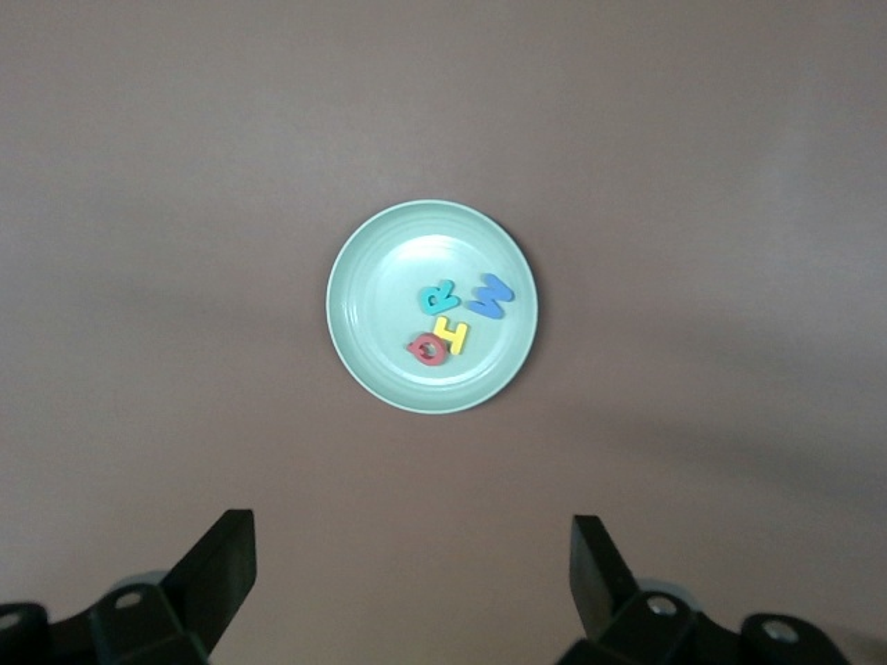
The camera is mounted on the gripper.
fingertips to the green plate at [417, 245] under 50 centimeters? Return a boolean.
true

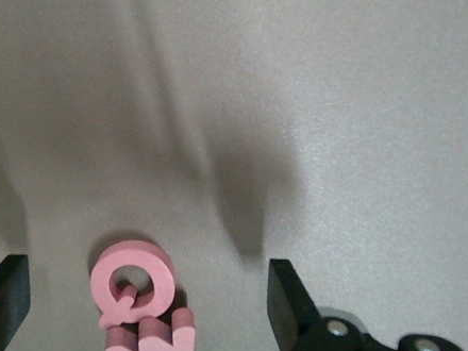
fingertips to the pink zigzag letter at [159, 341] under 1.1 centimeters? Return a boolean.
false

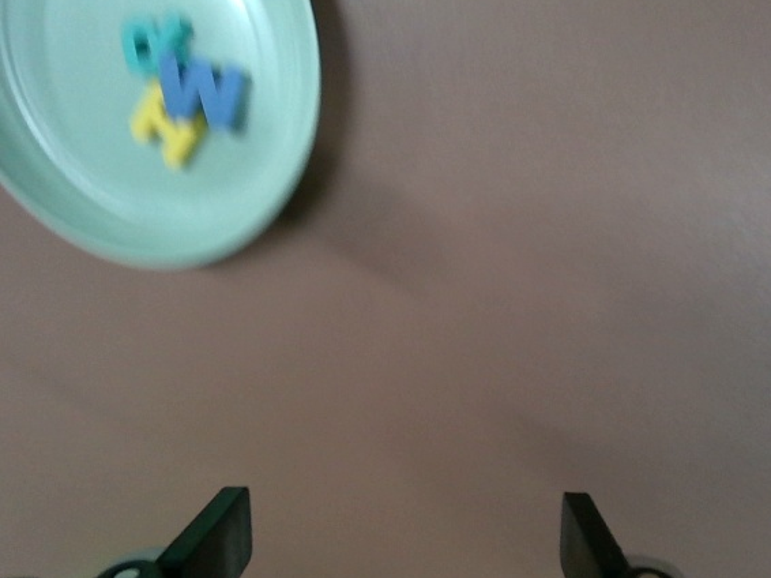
fingertips to the green plate at [101, 188] under 17 centimeters? Return a boolean.
false

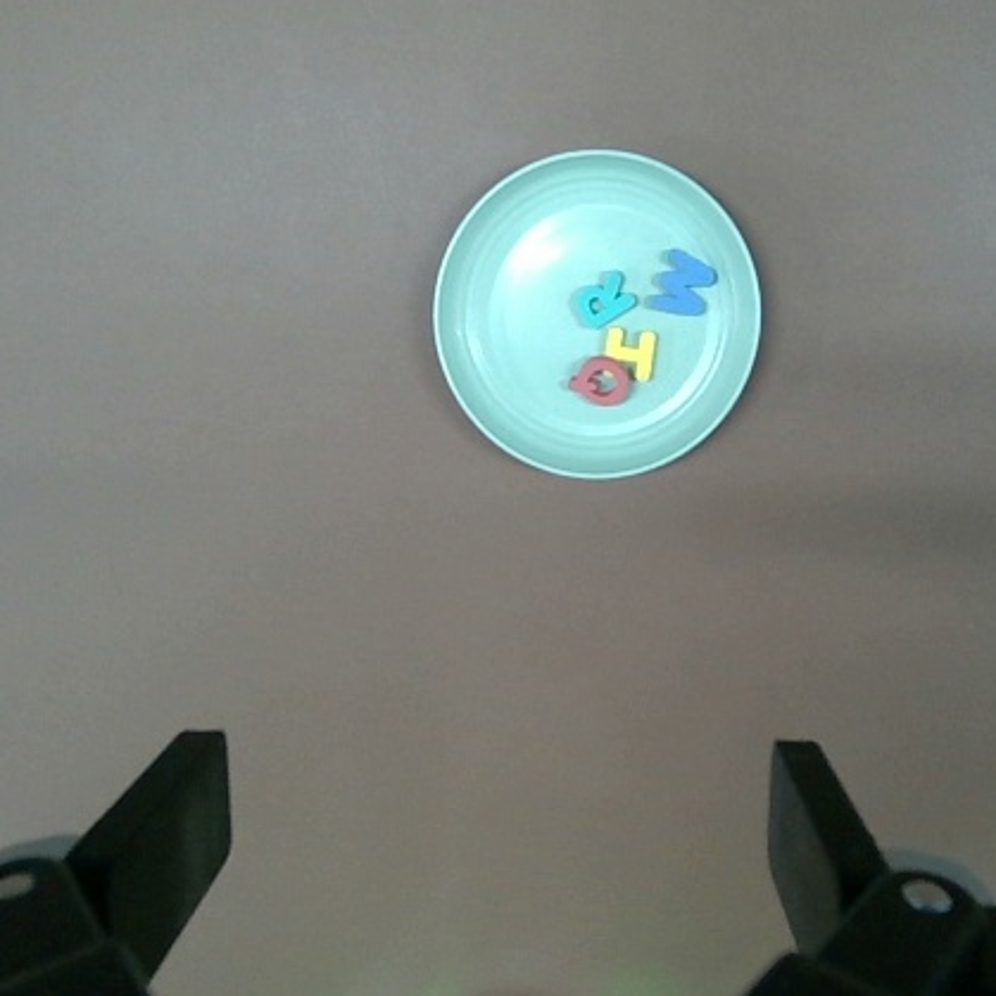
fingertips to the blue plate at [595, 286] under 30 centimeters? Return a boolean.
false

